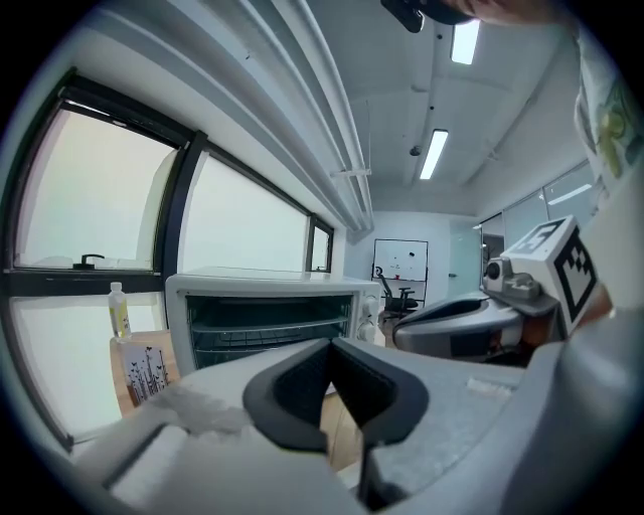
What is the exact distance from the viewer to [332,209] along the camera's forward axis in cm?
213.8

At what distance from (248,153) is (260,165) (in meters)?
0.165

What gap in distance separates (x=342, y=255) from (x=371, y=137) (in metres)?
2.156

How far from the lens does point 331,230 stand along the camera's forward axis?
2.915 meters

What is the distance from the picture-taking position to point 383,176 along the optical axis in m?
2.977

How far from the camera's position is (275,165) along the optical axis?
1075 mm

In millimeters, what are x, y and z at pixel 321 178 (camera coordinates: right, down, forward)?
(-39, -930, 1594)

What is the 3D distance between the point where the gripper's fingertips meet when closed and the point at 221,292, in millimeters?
189

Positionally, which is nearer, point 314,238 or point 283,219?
point 283,219

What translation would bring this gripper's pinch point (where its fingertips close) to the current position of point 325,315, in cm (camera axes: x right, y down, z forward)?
(-0.7, 7.8, 24.4)

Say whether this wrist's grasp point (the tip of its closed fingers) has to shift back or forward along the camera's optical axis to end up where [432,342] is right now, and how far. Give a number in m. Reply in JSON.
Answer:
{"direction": "back", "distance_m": 0.020}

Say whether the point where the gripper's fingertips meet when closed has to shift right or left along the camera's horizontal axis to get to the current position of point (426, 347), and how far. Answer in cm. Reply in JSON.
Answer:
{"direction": "right", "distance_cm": 6.7}

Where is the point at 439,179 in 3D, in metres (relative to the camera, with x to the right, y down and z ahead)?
(2.474, -1.765, 2.610)

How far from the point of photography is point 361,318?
1.087 ft

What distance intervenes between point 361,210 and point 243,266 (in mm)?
2068

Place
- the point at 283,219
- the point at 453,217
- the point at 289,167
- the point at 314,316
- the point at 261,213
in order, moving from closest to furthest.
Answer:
the point at 314,316 < the point at 289,167 < the point at 261,213 < the point at 283,219 < the point at 453,217

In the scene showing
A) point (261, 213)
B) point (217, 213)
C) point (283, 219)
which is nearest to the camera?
point (217, 213)

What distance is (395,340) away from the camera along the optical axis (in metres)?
0.112

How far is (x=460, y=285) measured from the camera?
8.319 ft

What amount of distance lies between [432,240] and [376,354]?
356.1 centimetres

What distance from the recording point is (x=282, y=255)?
1701 mm

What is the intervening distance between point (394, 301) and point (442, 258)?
4.513 feet

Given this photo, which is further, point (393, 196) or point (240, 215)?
point (393, 196)

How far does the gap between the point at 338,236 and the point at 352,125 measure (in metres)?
2.209

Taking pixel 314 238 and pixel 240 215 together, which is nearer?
pixel 240 215

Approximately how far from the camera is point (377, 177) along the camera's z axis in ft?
10.027

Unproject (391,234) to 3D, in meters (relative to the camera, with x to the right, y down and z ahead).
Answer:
(1.438, -0.557, 3.091)
